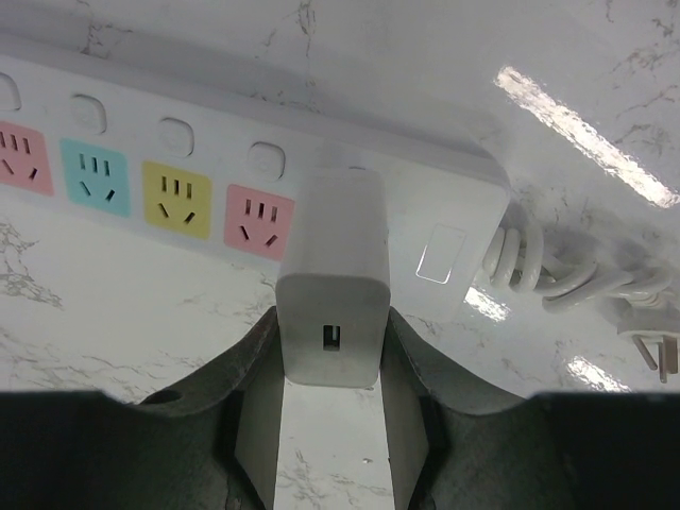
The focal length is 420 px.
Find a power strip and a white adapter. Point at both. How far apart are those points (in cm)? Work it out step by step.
Power strip: pixel (446, 203), depth ≈ 17.3 cm
White adapter: pixel (332, 267), depth ≈ 11.1 cm
Offset in the image plane ≈ 5.3 cm
Depth offset = 17.3 - 11.1 = 6.2 cm
Straight-line distance = sqrt(offset in the image plane^2 + depth offset^2) = sqrt(5.3^2 + 6.2^2) = 8.2 cm
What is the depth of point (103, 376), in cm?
32.9
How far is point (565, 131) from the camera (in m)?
0.179
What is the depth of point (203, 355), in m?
0.294
